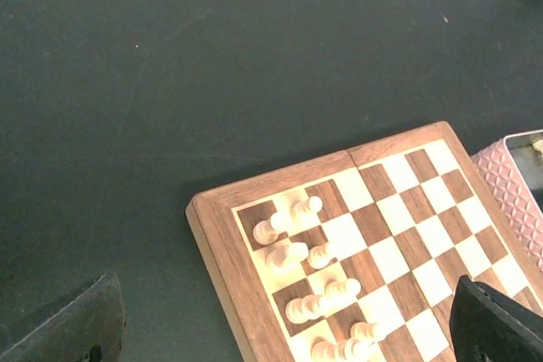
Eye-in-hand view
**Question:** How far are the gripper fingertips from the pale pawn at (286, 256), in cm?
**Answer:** 18.8 cm.

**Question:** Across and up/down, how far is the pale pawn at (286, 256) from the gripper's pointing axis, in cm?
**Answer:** Left by 0.3 cm, down by 10.9 cm.

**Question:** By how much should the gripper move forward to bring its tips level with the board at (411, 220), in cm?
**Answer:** 22.9 cm.

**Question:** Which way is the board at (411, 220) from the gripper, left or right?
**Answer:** Right.

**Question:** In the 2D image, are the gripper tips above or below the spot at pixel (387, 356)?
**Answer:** Above.

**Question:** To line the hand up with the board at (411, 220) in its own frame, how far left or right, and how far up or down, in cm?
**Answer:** Right by 10.3 cm, down by 13.1 cm.

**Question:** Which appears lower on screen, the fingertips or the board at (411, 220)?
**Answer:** The fingertips.

